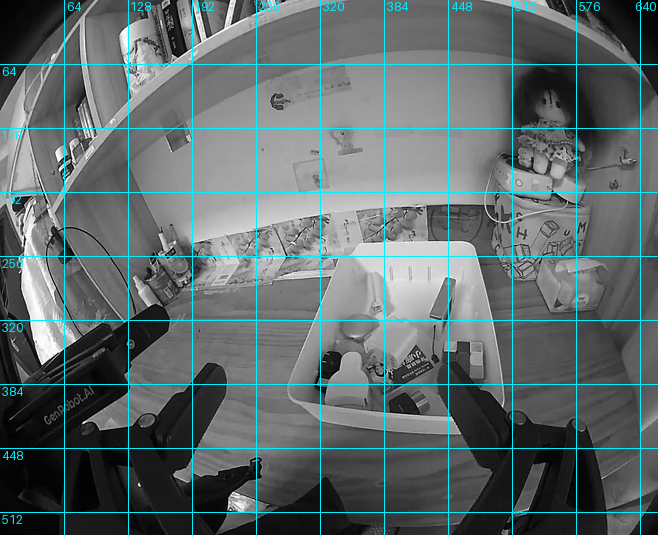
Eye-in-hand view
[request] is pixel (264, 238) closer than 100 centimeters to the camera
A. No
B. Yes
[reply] B
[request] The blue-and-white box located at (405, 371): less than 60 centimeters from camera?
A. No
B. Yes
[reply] B
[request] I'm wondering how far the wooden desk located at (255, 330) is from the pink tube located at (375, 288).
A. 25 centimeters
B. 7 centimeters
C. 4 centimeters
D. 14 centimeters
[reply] A
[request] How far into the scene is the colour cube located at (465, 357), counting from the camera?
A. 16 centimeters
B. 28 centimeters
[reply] B
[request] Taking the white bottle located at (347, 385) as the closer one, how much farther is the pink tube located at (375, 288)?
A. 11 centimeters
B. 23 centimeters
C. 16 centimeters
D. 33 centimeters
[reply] C
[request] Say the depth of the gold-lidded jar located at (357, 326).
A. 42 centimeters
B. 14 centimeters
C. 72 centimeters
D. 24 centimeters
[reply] A
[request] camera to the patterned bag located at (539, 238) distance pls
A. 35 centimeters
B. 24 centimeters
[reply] A
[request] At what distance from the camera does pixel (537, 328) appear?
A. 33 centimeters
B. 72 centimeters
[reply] A
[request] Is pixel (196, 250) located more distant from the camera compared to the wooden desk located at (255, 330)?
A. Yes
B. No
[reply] A
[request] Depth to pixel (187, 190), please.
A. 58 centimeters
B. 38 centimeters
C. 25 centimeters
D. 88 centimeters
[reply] A
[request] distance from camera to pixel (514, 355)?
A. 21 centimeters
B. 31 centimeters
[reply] B
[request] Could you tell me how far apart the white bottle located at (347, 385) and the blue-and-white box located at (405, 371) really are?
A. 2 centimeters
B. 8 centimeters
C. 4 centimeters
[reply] B
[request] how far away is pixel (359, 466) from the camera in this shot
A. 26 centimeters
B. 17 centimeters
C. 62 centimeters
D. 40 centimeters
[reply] A
